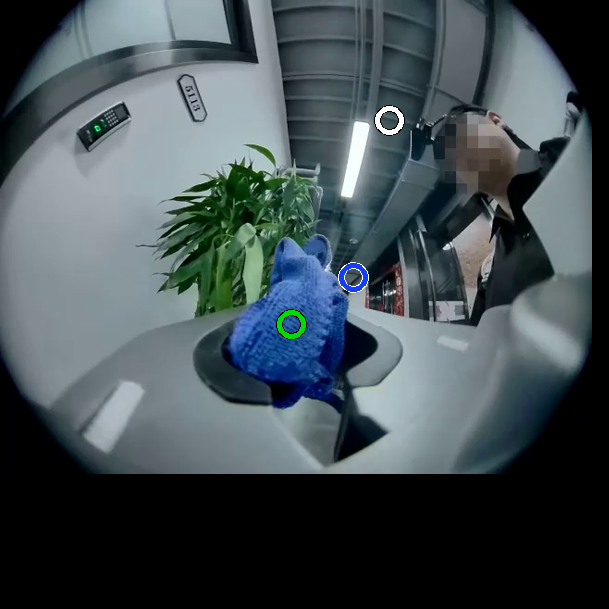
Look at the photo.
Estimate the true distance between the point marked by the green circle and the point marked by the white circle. about 2.34 meters
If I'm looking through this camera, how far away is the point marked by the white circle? about 1.31 meters
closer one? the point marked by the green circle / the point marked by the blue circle the point marked by the green circle
